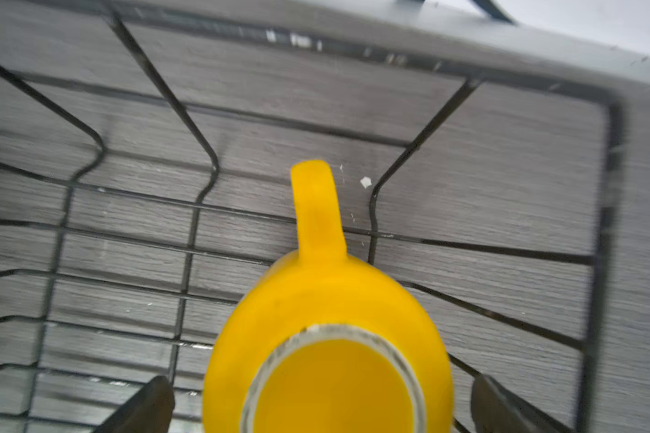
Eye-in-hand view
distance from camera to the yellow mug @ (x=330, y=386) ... 8.6 cm
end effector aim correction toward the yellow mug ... right 0.0 cm, up 1.0 cm
